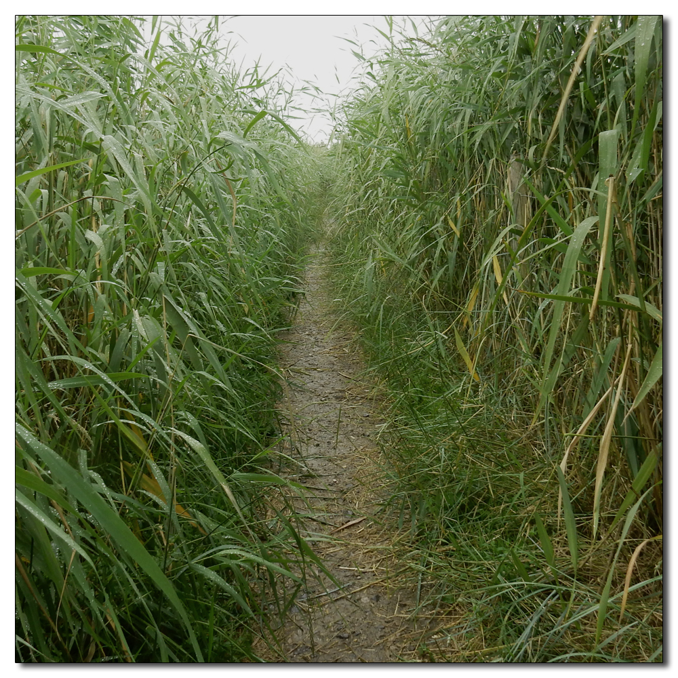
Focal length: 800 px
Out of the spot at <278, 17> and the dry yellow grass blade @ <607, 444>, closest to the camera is the dry yellow grass blade @ <607, 444>.
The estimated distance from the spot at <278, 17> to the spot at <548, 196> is 3 feet.
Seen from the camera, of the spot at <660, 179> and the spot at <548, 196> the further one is the spot at <548, 196>.
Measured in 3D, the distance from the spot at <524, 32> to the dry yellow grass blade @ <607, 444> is 4 feet.
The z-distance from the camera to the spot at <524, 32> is 7 feet.
